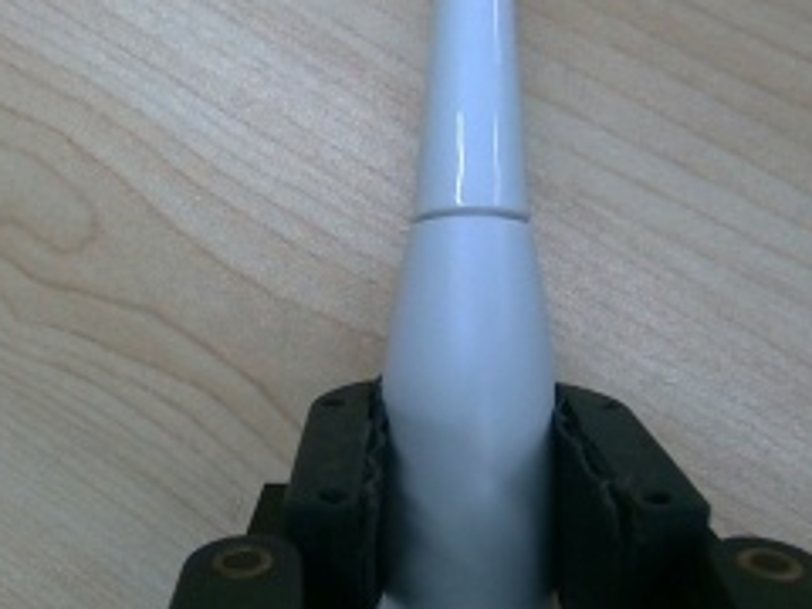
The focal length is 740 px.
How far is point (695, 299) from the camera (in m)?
0.111
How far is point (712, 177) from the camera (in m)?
0.110
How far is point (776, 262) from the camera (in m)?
0.110
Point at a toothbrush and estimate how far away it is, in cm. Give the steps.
Pixel: (465, 296)
Edges: (383, 395), (552, 396)
Size in pixels = √((552 - 383)² + (396 - 395)²) = 169 px
Actual size ≈ 2.0 cm
Distance from the camera = focal length · actual size / size in pixels = 740 · 2.0 / 169 = 8.8 cm
